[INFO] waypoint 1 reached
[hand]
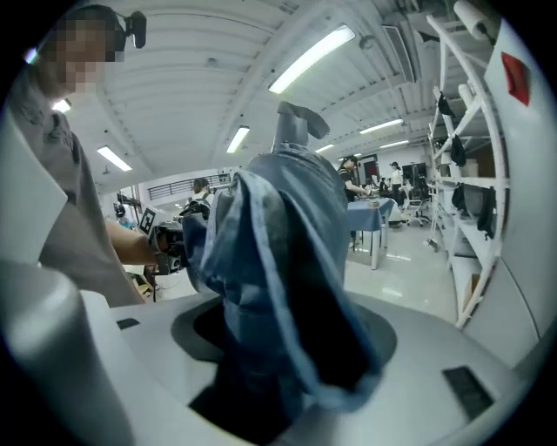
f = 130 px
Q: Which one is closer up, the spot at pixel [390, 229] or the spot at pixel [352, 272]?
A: the spot at pixel [352, 272]
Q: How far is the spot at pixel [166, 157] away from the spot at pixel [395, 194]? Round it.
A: 661 centimeters
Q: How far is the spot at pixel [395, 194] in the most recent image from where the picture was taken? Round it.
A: 324 centimeters
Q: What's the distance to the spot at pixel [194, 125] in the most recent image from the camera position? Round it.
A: 196 centimeters
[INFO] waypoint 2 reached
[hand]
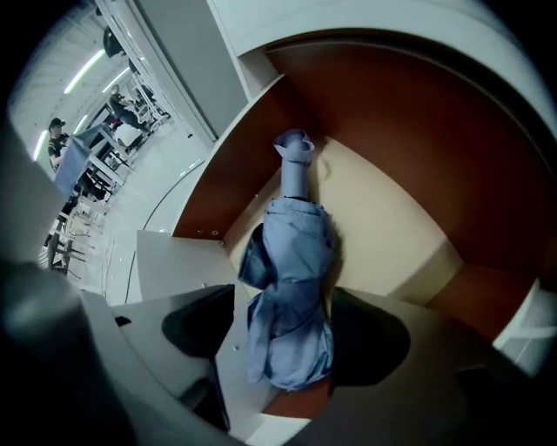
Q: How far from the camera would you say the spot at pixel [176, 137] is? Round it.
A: 81 centimeters
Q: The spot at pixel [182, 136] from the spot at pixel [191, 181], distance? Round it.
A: 72 centimeters
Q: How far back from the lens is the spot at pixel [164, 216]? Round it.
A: 40 centimeters
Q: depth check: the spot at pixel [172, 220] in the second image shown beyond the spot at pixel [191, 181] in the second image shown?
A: no
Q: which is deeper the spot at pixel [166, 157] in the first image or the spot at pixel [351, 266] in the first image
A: the spot at pixel [166, 157] in the first image
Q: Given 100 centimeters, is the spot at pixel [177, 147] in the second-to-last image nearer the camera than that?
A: no
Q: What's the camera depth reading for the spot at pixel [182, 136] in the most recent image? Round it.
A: 75 centimeters
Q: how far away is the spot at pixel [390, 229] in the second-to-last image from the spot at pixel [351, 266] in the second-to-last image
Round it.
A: 166 centimeters
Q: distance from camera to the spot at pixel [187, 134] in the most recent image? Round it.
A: 66 centimeters
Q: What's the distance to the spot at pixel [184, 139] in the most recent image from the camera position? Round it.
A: 70 centimeters
